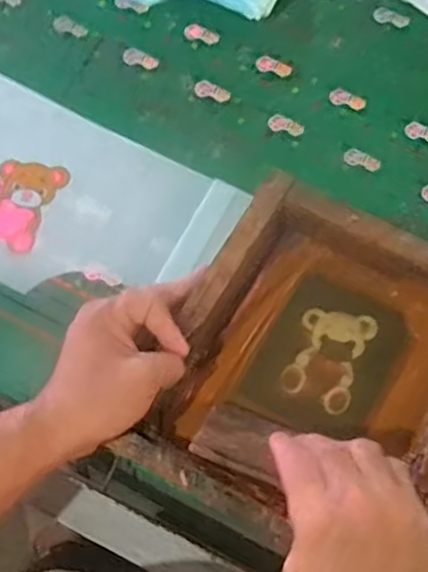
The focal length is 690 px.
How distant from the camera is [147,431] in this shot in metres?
0.512

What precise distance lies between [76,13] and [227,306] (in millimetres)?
340

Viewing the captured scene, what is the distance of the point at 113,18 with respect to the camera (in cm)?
68.5

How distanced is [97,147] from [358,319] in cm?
28.3

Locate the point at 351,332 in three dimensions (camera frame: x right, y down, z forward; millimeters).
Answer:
(117, 40, 575)

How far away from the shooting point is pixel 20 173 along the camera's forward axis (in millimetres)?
628

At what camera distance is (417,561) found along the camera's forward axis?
385 millimetres

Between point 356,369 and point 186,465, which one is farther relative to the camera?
point 356,369

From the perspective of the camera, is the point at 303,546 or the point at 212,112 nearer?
the point at 303,546

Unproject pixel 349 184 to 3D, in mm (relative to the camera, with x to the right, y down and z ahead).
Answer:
(123, -90, 618)

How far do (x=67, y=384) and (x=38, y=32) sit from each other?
38.1 centimetres

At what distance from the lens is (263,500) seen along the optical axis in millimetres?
490

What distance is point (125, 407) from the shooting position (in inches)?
19.01

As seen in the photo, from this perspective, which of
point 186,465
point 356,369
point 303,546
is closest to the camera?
point 303,546

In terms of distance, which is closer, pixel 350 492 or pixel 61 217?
pixel 350 492

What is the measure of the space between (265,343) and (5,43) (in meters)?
0.385

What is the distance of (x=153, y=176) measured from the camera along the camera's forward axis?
2.074ft

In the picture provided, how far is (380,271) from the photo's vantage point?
569 mm

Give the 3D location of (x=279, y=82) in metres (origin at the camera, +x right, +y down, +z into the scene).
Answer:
(0.062, -0.190, 0.653)

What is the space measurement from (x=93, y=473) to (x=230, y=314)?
0.168 metres

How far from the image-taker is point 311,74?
65.7cm

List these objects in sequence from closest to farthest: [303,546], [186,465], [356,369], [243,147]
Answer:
[303,546]
[186,465]
[356,369]
[243,147]

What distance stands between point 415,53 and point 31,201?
0.388 metres
